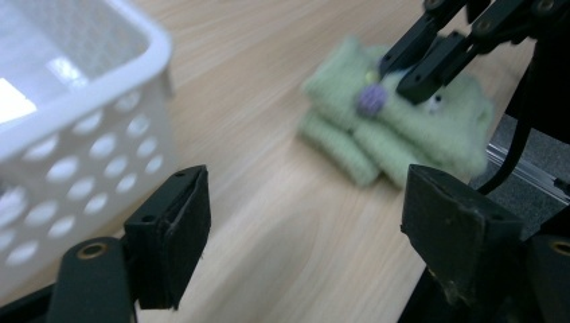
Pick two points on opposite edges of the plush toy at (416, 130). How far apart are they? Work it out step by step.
Actual span ≈ 10.9 cm
Edges: (304, 93), (484, 152)
Span in pixels = √((484 − 304)² + (152 − 93)²) = 189 px
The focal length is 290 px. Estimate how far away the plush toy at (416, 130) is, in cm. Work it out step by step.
Distance = focal length × actual span / span in pixels = 290 × 10.9 / 189 = 16.7 cm
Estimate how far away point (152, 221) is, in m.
0.066
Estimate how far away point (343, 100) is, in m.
0.165
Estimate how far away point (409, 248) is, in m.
0.160
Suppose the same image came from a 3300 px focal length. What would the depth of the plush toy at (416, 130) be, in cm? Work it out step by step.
Distance = focal length × actual span / span in pixels = 3300 × 10.9 / 189 = 190.3 cm
